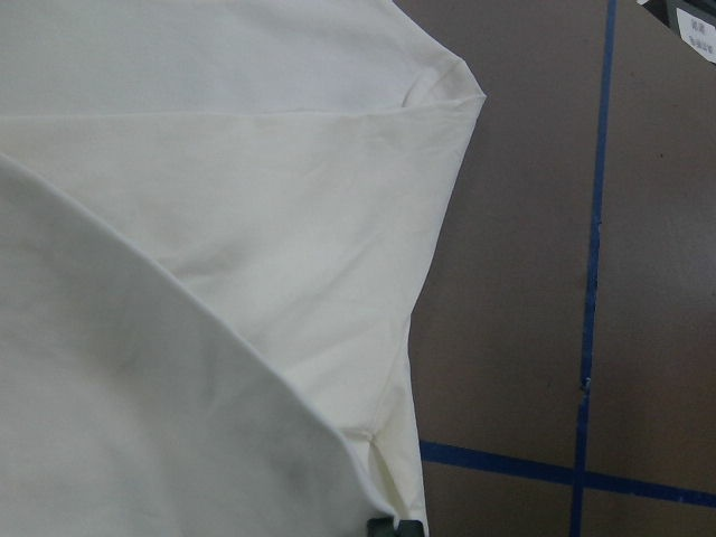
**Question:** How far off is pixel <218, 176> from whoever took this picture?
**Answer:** 24.2 centimeters

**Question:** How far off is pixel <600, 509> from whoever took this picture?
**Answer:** 33.0 centimeters

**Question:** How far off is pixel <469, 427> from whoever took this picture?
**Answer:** 29.1 centimeters

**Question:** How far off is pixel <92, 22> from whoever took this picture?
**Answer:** 22.7 centimeters

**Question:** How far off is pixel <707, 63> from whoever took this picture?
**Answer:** 50.0 centimeters

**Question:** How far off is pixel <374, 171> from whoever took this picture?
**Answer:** 28.5 centimeters

